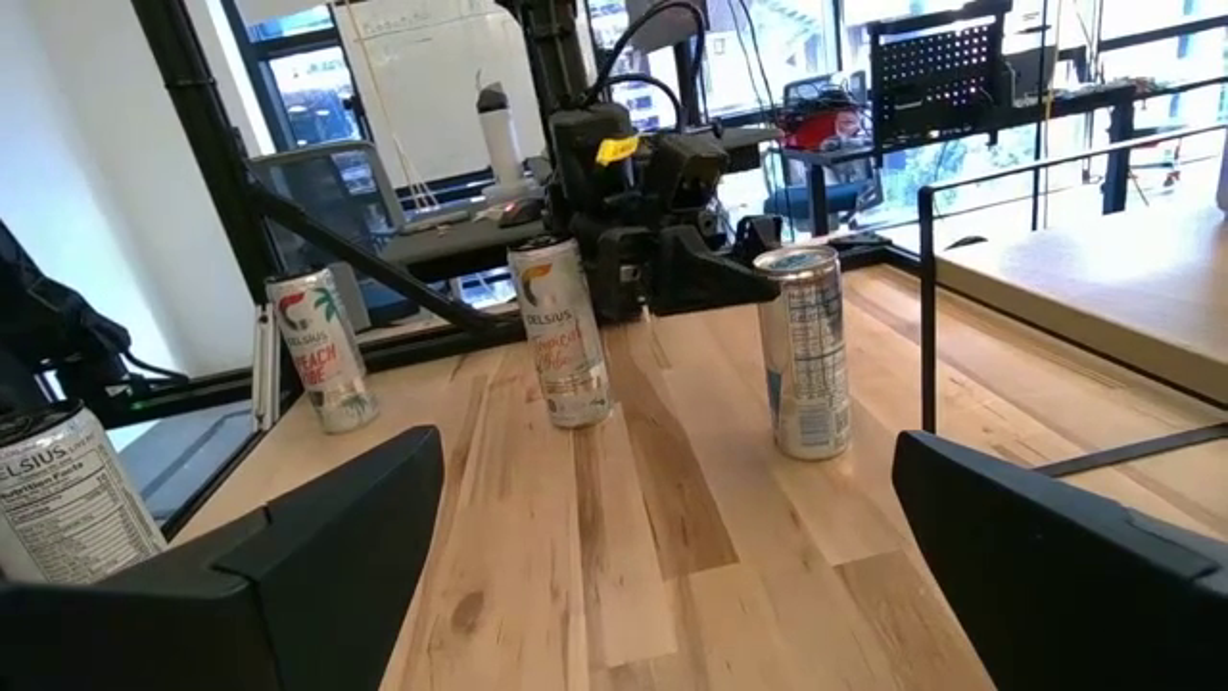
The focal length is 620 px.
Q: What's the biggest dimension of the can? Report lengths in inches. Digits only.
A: 5.6
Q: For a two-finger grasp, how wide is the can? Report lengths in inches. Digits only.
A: 2.0
